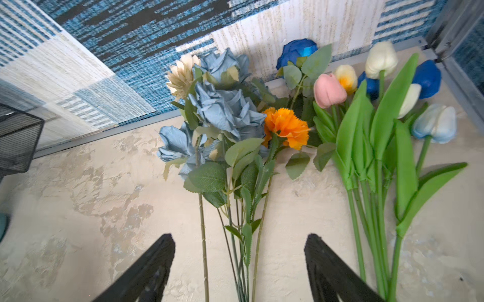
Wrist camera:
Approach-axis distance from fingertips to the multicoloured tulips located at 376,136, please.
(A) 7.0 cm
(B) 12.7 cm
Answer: (B) 12.7 cm
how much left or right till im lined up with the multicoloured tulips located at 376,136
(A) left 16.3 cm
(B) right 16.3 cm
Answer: (B) right 16.3 cm
